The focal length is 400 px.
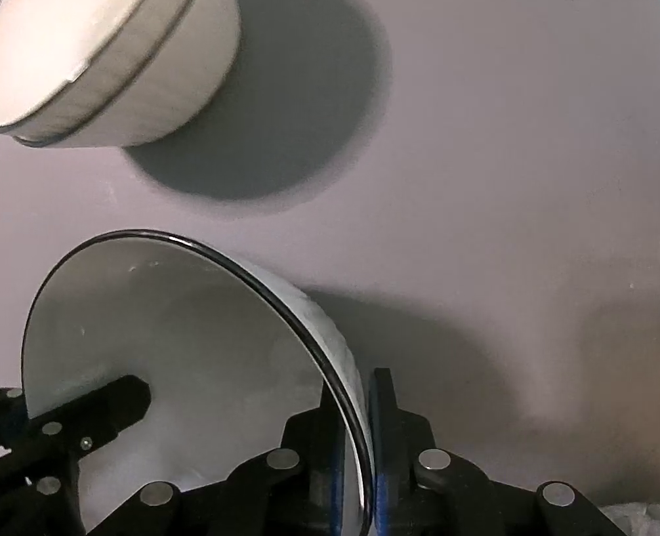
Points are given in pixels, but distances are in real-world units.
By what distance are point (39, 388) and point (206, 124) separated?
0.135 metres

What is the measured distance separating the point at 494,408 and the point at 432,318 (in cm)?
4.8

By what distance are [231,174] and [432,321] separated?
108mm

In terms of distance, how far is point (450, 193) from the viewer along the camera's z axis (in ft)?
0.511

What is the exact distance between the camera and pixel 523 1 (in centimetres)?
14.4

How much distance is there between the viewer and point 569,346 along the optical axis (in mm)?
146

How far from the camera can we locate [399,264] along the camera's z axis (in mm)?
161

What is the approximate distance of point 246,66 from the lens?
0.173 metres

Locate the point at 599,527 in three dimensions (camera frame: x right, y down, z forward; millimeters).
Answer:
(48, 47, 49)

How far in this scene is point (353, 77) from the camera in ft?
0.533

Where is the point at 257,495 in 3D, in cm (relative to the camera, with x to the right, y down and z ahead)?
(-1.4, 4.2, 6.6)

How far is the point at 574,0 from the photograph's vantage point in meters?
0.138

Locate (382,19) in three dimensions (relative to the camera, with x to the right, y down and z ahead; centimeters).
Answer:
(2.2, -11.4, 15.9)

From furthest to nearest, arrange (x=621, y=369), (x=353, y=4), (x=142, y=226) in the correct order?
(x=142, y=226) → (x=353, y=4) → (x=621, y=369)

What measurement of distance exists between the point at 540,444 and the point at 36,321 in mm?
204

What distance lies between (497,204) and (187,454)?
6.36 inches

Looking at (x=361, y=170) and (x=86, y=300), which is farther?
(x=361, y=170)

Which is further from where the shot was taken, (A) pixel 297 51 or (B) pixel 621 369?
(A) pixel 297 51

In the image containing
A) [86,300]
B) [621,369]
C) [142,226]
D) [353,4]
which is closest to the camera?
[86,300]

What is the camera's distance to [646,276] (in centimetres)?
13.7

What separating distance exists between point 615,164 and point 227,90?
18.0cm

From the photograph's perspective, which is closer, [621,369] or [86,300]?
[86,300]

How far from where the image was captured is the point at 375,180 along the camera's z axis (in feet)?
0.532
